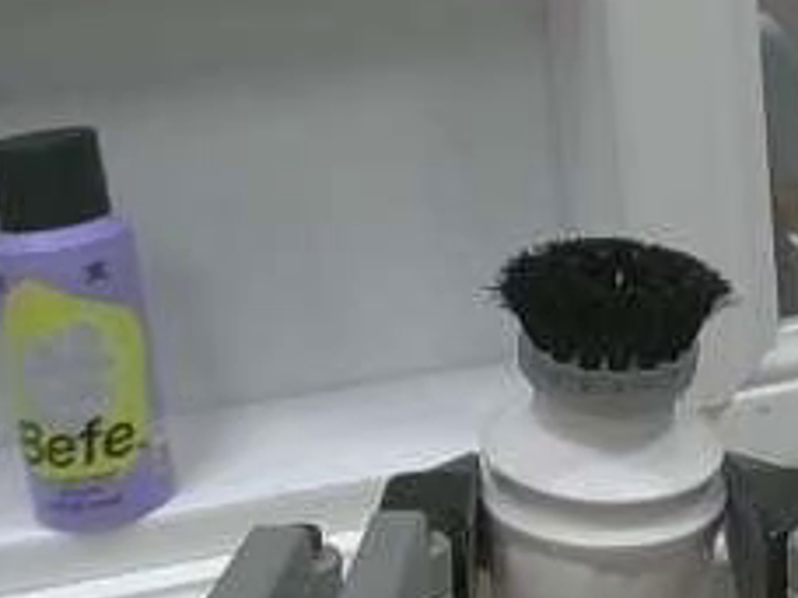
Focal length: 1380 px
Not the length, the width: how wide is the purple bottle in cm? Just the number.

3.8

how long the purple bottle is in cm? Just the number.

11.3

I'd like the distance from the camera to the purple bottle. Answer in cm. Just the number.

36.8

